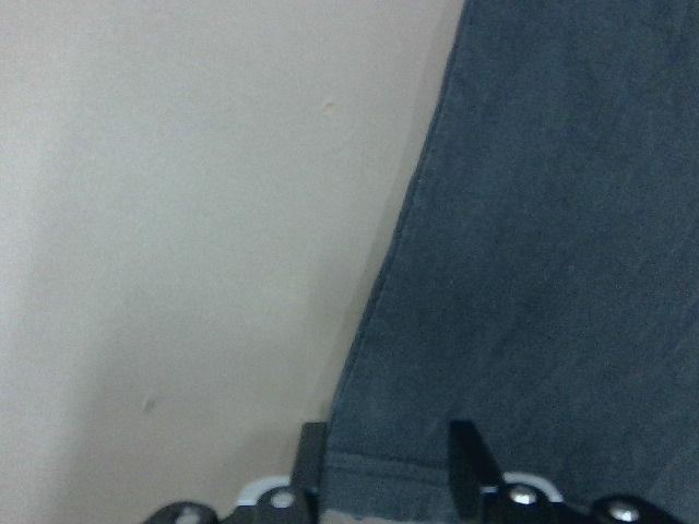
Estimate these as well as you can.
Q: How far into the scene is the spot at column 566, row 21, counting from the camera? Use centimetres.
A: 18.1
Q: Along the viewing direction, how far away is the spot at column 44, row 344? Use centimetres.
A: 16.5
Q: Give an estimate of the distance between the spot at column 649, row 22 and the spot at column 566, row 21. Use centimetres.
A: 3.3
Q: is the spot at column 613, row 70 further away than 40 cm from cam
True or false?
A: false
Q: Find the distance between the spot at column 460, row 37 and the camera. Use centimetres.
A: 18.1
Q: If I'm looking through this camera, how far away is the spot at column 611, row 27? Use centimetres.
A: 18.4
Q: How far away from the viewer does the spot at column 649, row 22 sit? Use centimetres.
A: 18.5
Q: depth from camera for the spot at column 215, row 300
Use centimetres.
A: 17.4
